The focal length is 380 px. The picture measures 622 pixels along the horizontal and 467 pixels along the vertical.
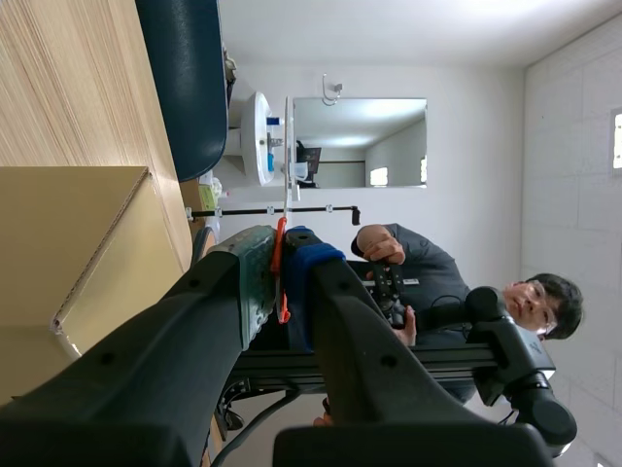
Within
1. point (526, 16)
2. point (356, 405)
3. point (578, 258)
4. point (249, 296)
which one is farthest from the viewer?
point (578, 258)

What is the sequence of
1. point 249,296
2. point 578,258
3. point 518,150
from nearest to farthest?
point 249,296, point 578,258, point 518,150

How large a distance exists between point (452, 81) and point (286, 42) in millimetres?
1135

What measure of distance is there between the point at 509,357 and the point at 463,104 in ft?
6.970

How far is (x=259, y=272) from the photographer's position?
11.4 cm

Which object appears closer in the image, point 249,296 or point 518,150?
point 249,296

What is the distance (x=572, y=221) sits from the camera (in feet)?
7.070

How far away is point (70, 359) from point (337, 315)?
0.323ft

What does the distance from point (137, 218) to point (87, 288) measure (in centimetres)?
4.8

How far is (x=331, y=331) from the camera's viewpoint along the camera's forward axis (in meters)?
0.085

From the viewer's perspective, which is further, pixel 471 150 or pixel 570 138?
pixel 471 150

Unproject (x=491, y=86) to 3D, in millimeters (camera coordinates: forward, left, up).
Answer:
(2527, -1169, 973)

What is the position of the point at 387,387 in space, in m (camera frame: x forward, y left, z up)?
(0.061, -0.011, -0.025)

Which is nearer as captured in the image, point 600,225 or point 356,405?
point 356,405

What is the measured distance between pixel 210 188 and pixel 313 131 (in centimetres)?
107.0

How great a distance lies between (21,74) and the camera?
0.785ft

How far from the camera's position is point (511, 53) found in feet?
7.572

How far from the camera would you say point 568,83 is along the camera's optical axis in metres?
2.159

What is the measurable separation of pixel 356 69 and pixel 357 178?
0.805m

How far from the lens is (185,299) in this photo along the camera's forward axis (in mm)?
81

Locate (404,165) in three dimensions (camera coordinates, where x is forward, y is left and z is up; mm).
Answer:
(2839, -656, 488)

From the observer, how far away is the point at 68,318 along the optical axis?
121 mm

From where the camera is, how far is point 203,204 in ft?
6.757
